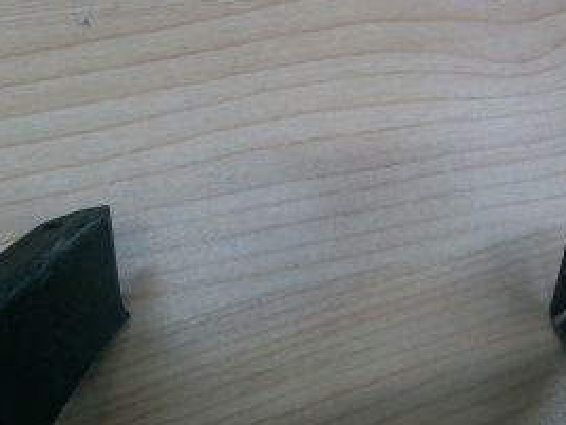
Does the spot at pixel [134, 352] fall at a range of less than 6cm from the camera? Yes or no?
no
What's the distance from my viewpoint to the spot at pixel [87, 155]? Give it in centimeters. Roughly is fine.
~13cm
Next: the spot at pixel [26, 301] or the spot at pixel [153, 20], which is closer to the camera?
the spot at pixel [26, 301]
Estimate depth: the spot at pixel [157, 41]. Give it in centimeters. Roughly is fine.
~15cm
